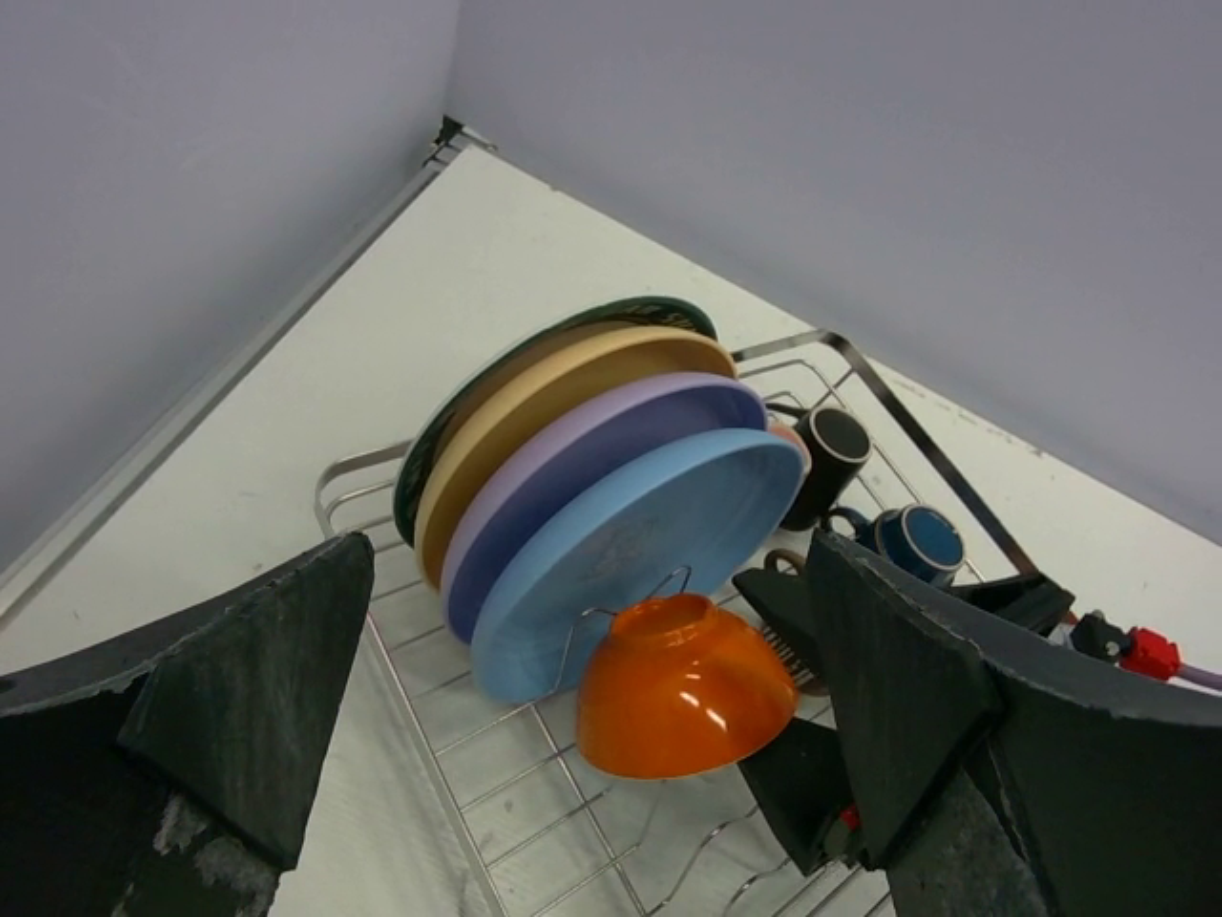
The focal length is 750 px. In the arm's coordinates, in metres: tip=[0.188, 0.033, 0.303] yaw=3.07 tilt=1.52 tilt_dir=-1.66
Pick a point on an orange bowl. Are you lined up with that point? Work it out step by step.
Orange bowl: pixel (684, 684)
Going straight down, the gripper lands at: (394, 865)
Gap right in the picture ≈ 0.108 m
Gap up in the picture ≈ 0.063 m
Picture right, in the arm's axes = (cos(yaw), sin(yaw)) = (cos(3.07), sin(3.07)) = (-0.997, 0.072)
Picture up, in the arm's axes = (-sin(yaw), cos(yaw)) = (-0.072, -0.997)
Move = gap right × picture right + gap up × picture up = 0.108 × (-0.997, 0.072) + 0.063 × (-0.072, -0.997) = (-0.112, -0.055) m
New position = tip + move = (0.188, 0.033) + (-0.112, -0.055) = (0.076, -0.022) m
Length of the move = √((-0.112)² + (-0.055)²) = 0.125 m
Lined up (within 0.02 m)? 0.125 ≥ 0.02, so no
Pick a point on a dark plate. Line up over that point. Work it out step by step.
Dark plate: pixel (430, 440)
Going straight down, the gripper lands at: (394, 865)
Gap right in the picture ≈ -0.028 m (as if seen from straight overhead; perspective puts the point's pixel right of the landing spot)
Gap up in the picture ≈ 0.139 m
Picture right, in the arm's axes = (cos(yaw), sin(yaw)) = (cos(3.07), sin(3.07)) = (-0.997, 0.072)
Picture up, in the arm's axes = (-sin(yaw), cos(yaw)) = (-0.072, -0.997)
Move = gap right × picture right + gap up × picture up = -0.028 × (-0.997, 0.072) + 0.139 × (-0.072, -0.997) = (0.018, -0.141) m
New position = tip + move = (0.188, 0.033) + (0.018, -0.141) = (0.206, -0.108) m
Length of the move = √(0.018² + (-0.141)²) = 0.142 m
Lined up to begin with (within 0.02 m)? 0.142 ≥ 0.02, so no
